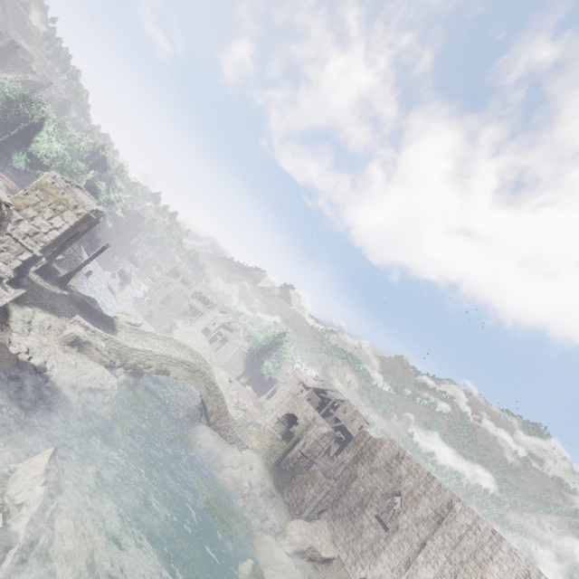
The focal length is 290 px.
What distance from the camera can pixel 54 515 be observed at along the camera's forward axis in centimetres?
1036

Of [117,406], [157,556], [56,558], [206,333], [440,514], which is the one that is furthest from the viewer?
[206,333]

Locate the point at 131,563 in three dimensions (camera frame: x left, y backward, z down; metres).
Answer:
(6.58, -12.07, 11.41)

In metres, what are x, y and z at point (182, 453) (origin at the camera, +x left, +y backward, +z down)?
(8.14, -21.97, 12.46)

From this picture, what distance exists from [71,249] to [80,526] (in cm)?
3705

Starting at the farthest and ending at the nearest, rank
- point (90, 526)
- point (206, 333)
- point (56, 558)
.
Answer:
1. point (206, 333)
2. point (90, 526)
3. point (56, 558)

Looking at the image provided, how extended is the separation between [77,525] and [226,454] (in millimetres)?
15777

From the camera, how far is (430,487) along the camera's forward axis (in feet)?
74.6

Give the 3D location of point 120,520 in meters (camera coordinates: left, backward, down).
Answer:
(7.73, -13.27, 10.59)

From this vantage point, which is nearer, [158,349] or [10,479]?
[10,479]

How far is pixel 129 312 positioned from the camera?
148 feet

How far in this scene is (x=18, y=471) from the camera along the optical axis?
33.2ft

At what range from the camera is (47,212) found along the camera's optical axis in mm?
15914

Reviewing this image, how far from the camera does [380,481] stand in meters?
25.1

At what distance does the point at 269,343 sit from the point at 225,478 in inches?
1152

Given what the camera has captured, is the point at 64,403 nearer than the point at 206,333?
Yes

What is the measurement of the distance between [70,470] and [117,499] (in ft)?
9.09

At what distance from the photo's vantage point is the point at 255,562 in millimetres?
16547

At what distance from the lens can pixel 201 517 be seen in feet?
58.3

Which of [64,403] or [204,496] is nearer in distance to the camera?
[64,403]

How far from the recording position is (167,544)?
14.3 meters

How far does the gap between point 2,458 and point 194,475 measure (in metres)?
12.9

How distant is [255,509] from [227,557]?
5789mm
